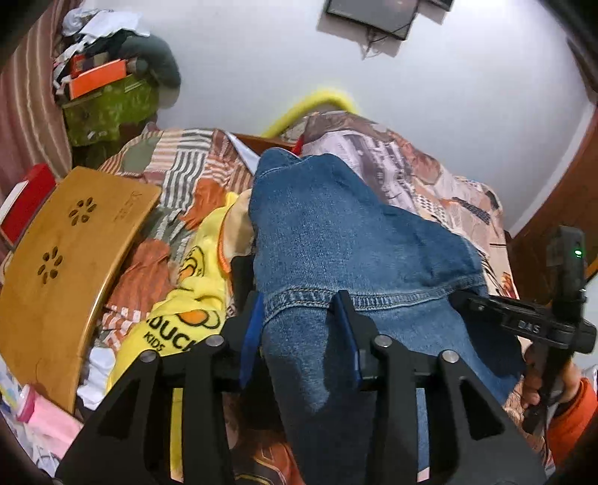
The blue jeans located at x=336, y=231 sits 16.0 cm from the camera.
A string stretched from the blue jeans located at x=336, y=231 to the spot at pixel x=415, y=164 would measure 47.3 cm.
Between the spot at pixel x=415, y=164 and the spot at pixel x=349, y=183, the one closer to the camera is the spot at pixel x=349, y=183.
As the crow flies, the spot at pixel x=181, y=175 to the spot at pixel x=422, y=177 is 63.3 cm.
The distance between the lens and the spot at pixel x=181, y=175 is 54.3 cm.
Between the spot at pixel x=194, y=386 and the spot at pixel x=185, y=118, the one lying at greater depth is the spot at pixel x=185, y=118.
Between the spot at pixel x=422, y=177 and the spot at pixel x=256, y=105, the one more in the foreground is the spot at pixel x=422, y=177.
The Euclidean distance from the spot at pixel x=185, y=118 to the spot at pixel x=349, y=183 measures 131.1 cm.
